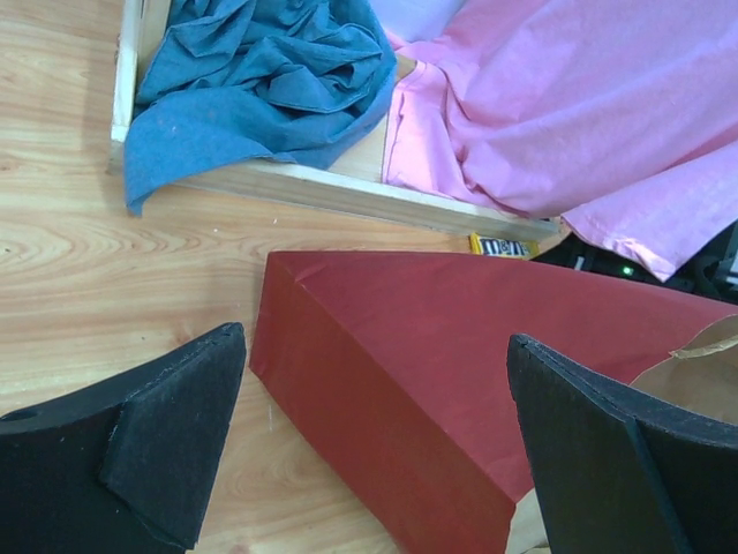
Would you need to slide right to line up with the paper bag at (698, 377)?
Yes
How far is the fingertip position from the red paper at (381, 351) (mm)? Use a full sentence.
The red paper at (381, 351) lies roughly 112 millimeters from the fingertips.
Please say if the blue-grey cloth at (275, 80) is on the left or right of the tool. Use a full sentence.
Aligning the TCP with the blue-grey cloth at (275, 80) requires a shift to the left.
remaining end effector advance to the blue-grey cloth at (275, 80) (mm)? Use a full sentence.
For the fingertips to be even with the blue-grey cloth at (275, 80), the arm must advance 361 millimeters.
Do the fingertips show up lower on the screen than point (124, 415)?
No.
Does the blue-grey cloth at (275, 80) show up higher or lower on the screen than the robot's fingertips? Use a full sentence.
In the image, the blue-grey cloth at (275, 80) appears higher than the robot's fingertips.
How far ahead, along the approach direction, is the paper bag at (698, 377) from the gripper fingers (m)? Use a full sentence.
Projected onto the approach axis, the distance from the fingertips to the paper bag at (698, 377) comes to 0.091 meters.
